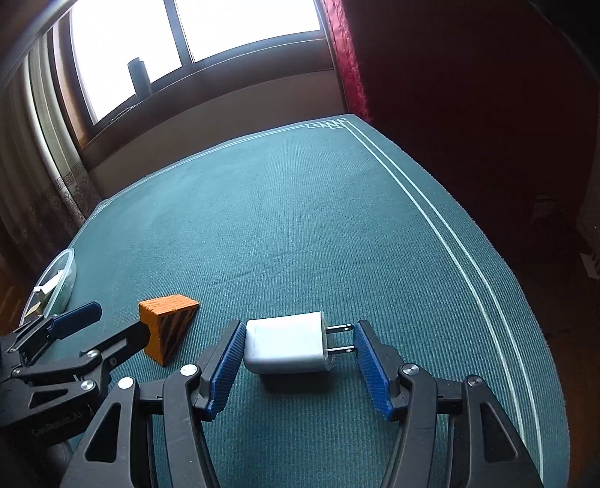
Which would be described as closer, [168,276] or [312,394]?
[312,394]

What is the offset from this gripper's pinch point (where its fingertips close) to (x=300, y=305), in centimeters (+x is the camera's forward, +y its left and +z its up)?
(2.0, 0.1, 0.9)

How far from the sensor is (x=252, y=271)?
0.178 m

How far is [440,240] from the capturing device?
0.524 feet

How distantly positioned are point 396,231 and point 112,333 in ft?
0.706

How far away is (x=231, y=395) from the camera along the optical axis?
0.116 m

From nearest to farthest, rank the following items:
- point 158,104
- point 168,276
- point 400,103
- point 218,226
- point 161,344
point 161,344, point 168,276, point 218,226, point 400,103, point 158,104

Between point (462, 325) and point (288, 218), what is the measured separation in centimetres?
17.1

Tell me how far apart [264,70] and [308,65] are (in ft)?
0.428

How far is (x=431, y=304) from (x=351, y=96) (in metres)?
0.554

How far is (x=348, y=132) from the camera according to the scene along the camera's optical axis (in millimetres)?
353

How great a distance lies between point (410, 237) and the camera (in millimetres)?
169

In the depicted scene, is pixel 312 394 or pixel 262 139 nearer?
pixel 312 394

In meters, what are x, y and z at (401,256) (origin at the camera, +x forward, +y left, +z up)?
(0.158, -0.073, 0.005)

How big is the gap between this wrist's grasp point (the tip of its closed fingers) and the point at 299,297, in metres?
0.029

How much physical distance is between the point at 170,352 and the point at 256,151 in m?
0.347

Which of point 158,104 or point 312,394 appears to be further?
point 158,104

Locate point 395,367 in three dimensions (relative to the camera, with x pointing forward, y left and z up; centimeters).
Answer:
(7.4, -3.5, -3.8)

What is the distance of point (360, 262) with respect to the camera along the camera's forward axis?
0.536ft

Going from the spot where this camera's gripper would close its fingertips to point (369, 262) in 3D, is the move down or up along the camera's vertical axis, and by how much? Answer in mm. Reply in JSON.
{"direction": "up", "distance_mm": 38}

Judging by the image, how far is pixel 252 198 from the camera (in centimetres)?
25.6

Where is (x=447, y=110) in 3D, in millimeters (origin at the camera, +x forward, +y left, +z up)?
(351, -326, 340)

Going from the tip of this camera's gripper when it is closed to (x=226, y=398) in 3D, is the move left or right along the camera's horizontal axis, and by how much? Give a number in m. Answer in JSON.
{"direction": "left", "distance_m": 0.031}

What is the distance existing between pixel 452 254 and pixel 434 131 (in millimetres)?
427

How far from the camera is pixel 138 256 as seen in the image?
236 millimetres

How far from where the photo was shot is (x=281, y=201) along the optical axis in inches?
9.37

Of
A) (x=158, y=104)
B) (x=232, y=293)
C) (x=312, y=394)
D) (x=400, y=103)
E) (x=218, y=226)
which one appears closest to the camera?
(x=312, y=394)
